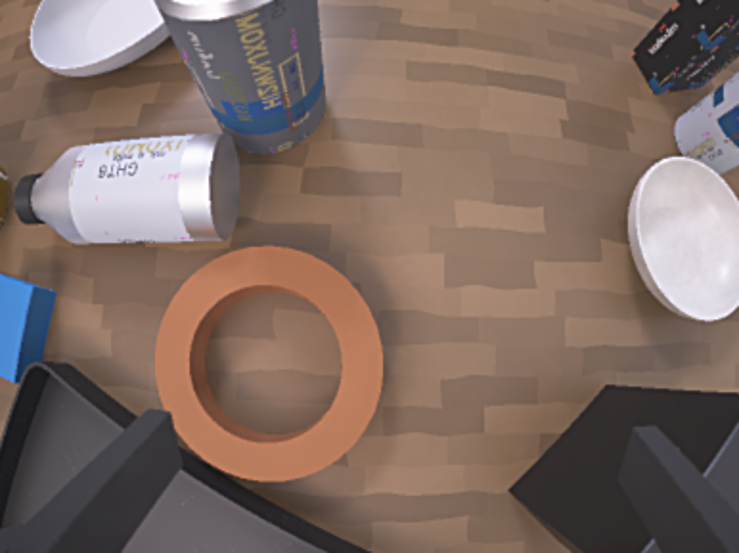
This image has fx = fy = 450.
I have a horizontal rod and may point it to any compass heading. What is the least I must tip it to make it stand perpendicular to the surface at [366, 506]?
90 deg.
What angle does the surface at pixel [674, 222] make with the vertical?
90 deg.
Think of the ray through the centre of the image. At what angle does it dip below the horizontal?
80 deg.
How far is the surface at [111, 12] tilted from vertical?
89 deg.
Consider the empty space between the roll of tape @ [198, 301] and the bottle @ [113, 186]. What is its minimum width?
0.7 centimetres.
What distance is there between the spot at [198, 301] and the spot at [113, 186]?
7.1 centimetres.
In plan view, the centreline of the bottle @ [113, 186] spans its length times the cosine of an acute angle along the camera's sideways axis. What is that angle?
1 deg.
